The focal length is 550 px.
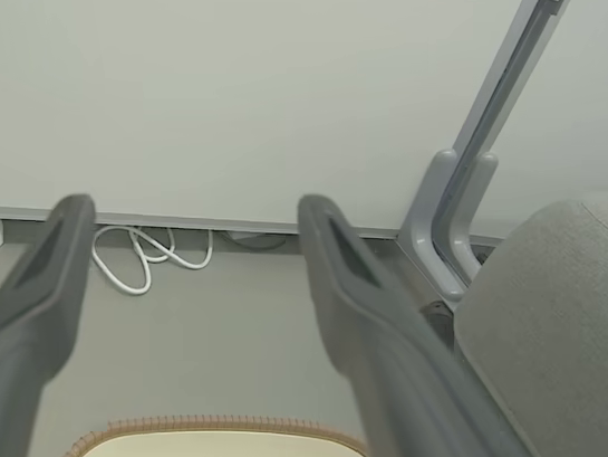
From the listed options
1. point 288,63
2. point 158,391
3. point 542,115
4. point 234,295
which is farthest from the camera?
point 542,115

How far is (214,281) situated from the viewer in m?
0.846

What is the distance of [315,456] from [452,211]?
0.577m

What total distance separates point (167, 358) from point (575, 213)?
49.9 cm

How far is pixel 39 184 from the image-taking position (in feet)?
2.324

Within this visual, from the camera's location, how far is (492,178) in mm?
972

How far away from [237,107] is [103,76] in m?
0.186

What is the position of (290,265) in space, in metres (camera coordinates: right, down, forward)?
(-0.022, 0.061, 0.937)

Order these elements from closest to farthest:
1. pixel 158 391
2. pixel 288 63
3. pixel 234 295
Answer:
pixel 158 391, pixel 288 63, pixel 234 295

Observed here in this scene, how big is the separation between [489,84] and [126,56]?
536 millimetres

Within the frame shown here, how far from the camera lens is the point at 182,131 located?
2.393 feet

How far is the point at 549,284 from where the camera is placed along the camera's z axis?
605 millimetres

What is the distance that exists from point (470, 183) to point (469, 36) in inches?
10.26

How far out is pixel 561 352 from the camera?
0.581m

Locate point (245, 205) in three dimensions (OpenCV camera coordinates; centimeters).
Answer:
(-8.8, -3.6, 84.2)

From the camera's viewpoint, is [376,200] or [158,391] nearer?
[158,391]

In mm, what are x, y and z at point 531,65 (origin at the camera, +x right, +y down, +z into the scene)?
(336, -243, 845)

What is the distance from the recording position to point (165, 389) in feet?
2.177

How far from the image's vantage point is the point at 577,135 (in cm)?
96.5

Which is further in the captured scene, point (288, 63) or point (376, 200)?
point (376, 200)

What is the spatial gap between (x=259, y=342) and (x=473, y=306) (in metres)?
0.281

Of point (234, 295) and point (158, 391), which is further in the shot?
point (234, 295)

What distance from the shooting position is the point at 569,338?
0.573 m
